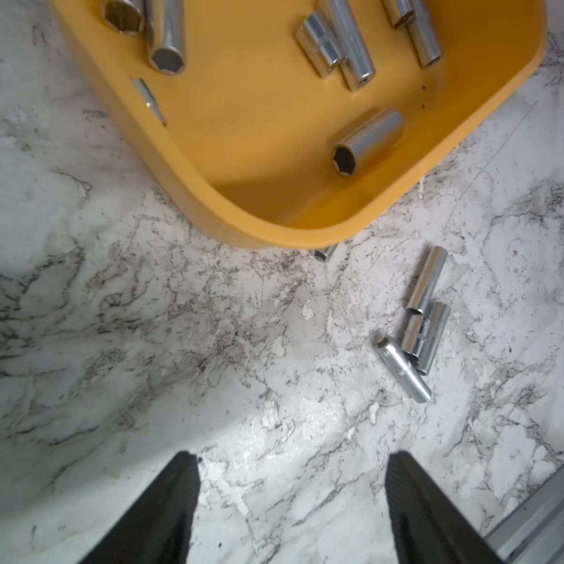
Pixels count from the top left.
Looking from the camera, where would a wedge on the slim socket at <391, 355> stop it from drifting sideways into the long socket at <166, 38>, left or right?
left
To increase the gap between the thin socket at <379, 134> and the long socket at <166, 38> by moving only the thin socket at <379, 134>, do I sweep it left or right in the image?
right
